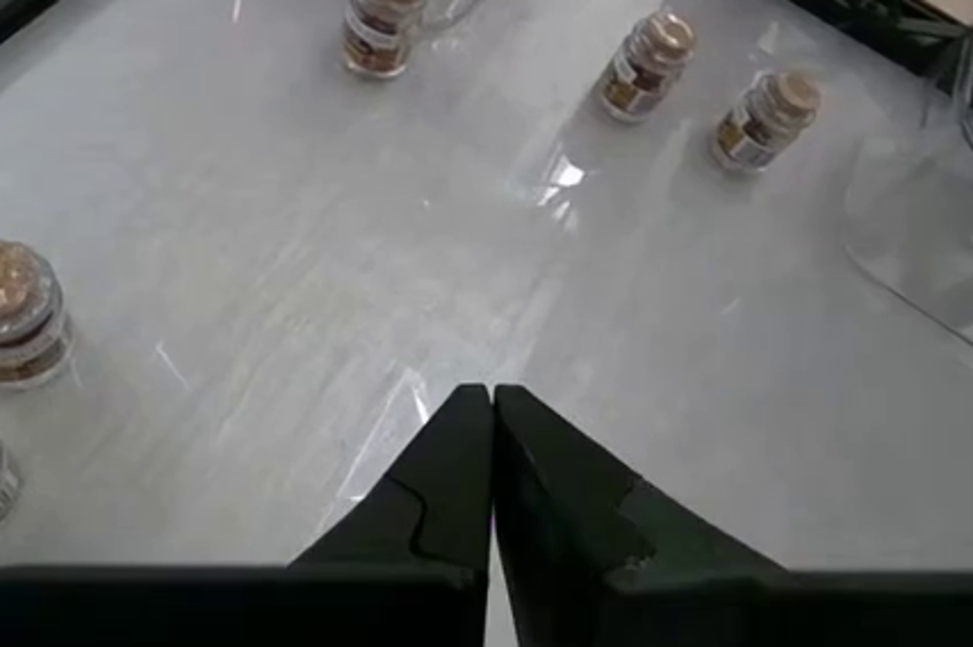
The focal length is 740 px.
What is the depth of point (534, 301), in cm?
38.4
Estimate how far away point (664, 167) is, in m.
0.46
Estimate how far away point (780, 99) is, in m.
0.43
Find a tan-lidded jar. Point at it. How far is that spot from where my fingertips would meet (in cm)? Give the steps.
Where the fingertips would meet: at (497, 422), depth ≈ 11.0 cm
Tan-lidded jar: at (386, 3), depth ≈ 38.6 cm
Forward = object depth - fingertip depth = 38.6 - 11.0 = 27.6 cm
Right of the fingertips ≈ -3.2 cm
Down from the fingertips ≈ -17.1 cm
Distance = sqrt(forward^2 + right^2 + down^2) = sqrt(27.6^2 + (-3.2)^2 + (-17.1)^2) = 32.6 cm
